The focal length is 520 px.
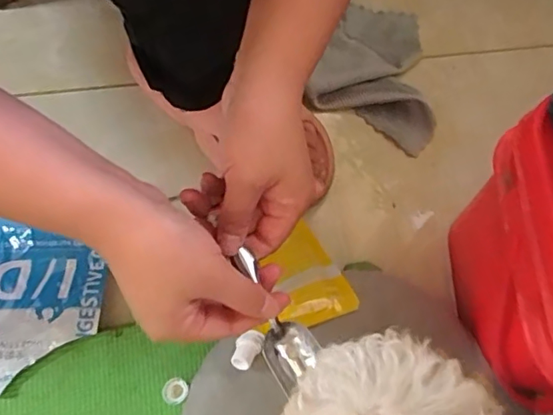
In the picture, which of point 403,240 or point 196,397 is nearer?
point 196,397

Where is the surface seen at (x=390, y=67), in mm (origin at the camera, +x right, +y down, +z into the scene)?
(130, -158, 572)

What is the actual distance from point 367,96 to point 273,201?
286mm

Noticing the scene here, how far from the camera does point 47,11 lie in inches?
23.72

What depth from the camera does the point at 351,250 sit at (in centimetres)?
50.5

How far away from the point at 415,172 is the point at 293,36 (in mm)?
293

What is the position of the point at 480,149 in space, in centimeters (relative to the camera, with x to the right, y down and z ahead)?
(22.6, -6.4, 55.6)

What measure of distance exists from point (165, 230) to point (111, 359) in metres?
0.221

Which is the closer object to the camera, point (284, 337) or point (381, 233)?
point (284, 337)

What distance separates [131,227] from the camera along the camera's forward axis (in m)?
0.282

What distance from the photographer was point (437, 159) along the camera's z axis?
561mm

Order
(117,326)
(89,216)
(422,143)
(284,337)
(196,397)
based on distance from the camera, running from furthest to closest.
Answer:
(422,143)
(117,326)
(196,397)
(284,337)
(89,216)

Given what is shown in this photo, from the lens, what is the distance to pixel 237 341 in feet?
1.347

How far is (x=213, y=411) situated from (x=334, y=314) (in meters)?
0.117

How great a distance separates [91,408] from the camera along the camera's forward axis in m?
0.444

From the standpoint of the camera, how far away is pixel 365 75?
0.573 m

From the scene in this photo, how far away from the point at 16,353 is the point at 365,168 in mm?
358

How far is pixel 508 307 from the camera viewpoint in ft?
1.191

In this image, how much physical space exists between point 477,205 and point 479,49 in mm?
264

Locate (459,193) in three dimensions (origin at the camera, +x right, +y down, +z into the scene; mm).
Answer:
(198, -16, 545)

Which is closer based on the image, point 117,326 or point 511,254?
point 511,254

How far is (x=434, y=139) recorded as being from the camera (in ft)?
1.870

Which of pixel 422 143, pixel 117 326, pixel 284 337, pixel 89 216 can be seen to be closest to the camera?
pixel 89 216
